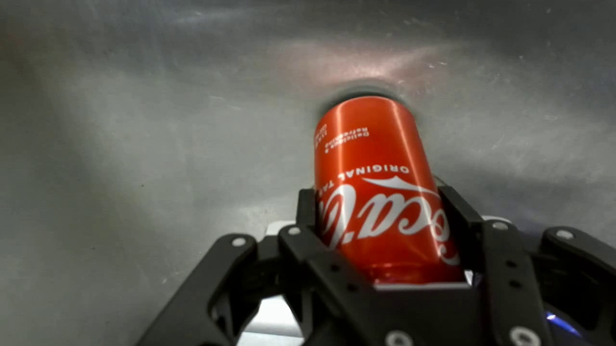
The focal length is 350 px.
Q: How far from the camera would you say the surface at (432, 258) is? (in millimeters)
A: About 122 mm.
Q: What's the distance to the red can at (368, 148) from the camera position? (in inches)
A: About 5.9 in.
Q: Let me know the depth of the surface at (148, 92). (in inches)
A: About 7.4 in.
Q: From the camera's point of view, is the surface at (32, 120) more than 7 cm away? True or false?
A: True.
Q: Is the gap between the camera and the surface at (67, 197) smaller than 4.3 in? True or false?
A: False.
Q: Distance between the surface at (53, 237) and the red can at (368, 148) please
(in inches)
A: About 6.2 in.
